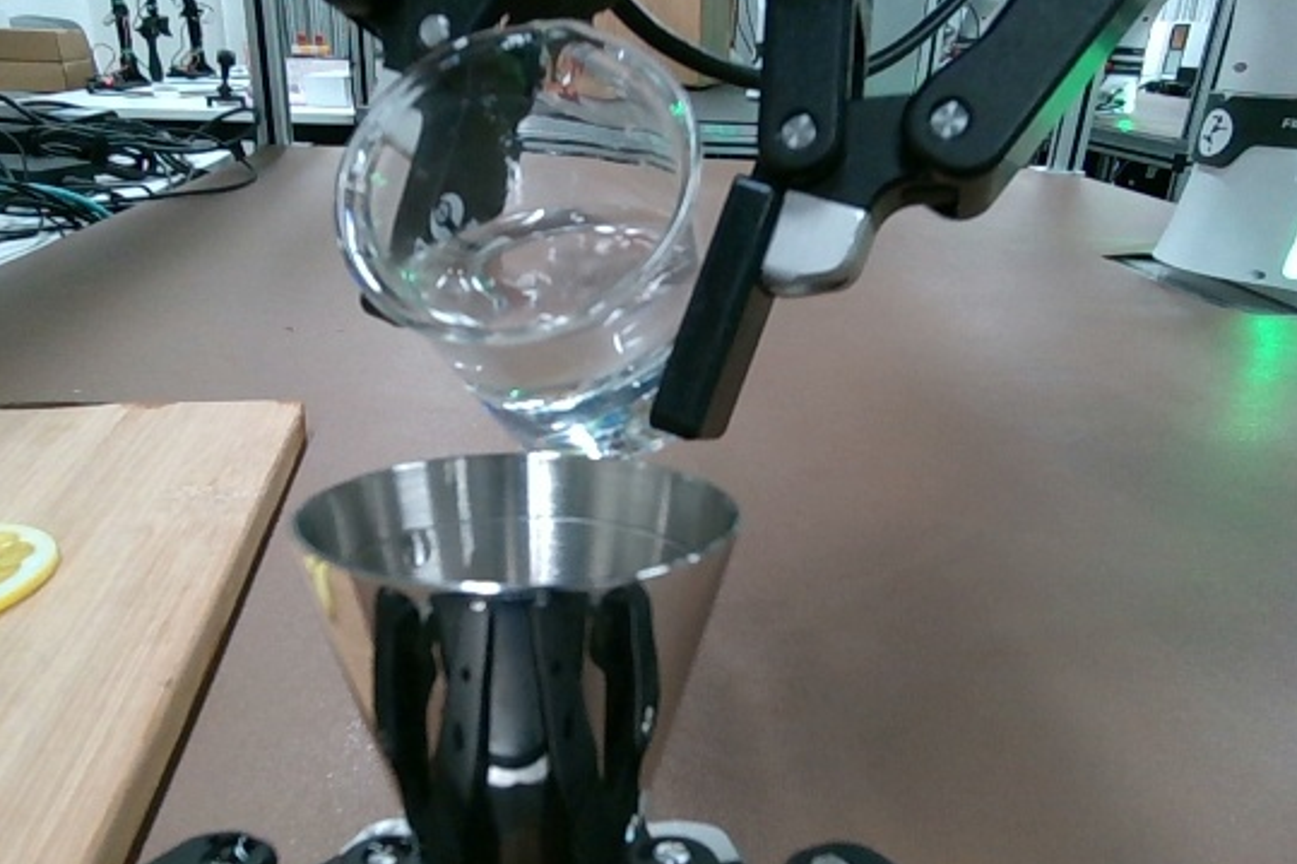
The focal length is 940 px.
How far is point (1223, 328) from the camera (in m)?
0.66
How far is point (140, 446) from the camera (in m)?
0.37
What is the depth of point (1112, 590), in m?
0.34
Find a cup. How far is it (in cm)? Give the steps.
Location: (520, 181)
Edges: (342, 239), (694, 239)
Size in the image = 694 - 342 = 352 px
Actual size ≈ 6.4 cm
Depth = focal length * actual size / size in the image = 940 * 6.4 / 352 = 17.1 cm
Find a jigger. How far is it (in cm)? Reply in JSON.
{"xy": [513, 602], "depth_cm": 8.9}
